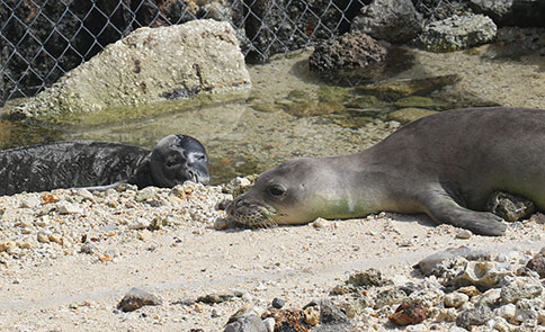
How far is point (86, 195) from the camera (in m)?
11.375
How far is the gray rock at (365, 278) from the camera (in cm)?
717.2
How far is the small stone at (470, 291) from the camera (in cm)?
663.7
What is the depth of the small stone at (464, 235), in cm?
853.9
